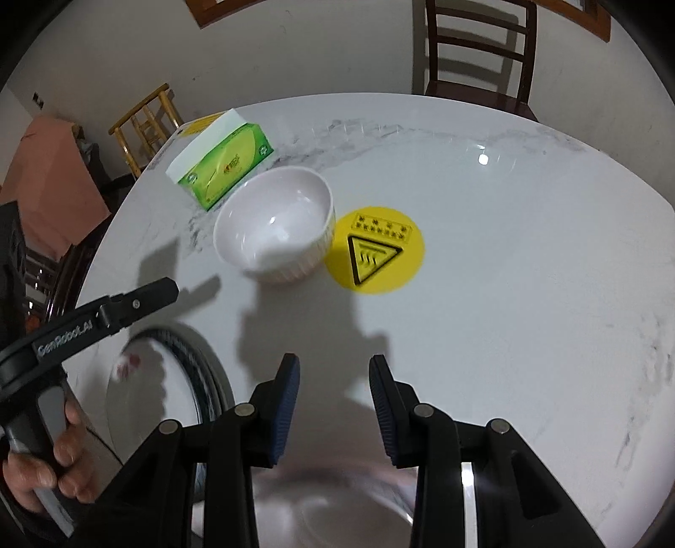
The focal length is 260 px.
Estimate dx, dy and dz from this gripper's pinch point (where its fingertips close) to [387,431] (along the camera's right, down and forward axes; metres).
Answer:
(0.018, 0.013, -0.049)

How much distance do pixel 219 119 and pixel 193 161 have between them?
0.069m

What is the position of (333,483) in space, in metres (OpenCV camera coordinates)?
(0.001, 0.158, 0.172)

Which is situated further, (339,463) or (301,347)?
(301,347)

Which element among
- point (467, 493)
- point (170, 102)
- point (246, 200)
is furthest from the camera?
point (170, 102)

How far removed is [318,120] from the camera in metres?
0.350

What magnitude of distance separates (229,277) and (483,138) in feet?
1.252

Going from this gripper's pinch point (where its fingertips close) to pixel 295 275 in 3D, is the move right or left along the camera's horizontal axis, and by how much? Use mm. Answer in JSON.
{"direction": "left", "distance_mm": 32}

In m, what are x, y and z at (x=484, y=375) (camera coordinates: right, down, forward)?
(0.125, 0.069, 0.181)

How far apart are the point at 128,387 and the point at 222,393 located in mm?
154

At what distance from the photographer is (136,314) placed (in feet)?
0.414

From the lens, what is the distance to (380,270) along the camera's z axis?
0.235 metres

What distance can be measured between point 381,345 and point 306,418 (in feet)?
0.292

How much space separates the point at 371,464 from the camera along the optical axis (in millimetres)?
175

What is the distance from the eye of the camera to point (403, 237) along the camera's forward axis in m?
0.242

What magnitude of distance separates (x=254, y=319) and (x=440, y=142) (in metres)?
0.317

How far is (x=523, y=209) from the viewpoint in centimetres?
22.3

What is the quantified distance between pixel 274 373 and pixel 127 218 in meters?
0.478

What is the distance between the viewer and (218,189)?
0.309 metres

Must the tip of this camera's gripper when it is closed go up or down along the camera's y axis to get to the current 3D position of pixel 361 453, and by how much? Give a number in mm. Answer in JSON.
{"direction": "down", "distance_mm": 95}

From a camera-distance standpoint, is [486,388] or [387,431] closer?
[387,431]

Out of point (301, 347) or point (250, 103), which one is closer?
point (301, 347)

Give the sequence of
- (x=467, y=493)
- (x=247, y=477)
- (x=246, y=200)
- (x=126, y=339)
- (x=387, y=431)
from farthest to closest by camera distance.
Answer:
(x=126, y=339) > (x=246, y=200) > (x=467, y=493) > (x=387, y=431) > (x=247, y=477)

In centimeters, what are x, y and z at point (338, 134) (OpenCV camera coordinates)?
(0.9, -22.6, 32.4)

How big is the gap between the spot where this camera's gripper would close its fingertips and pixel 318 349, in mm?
94

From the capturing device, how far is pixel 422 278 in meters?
0.224

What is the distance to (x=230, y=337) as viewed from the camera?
245 millimetres
